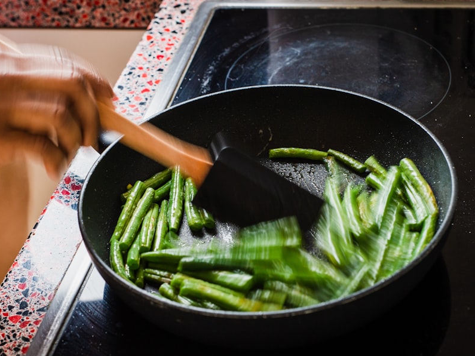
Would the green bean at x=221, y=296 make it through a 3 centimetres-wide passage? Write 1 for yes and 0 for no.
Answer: 1
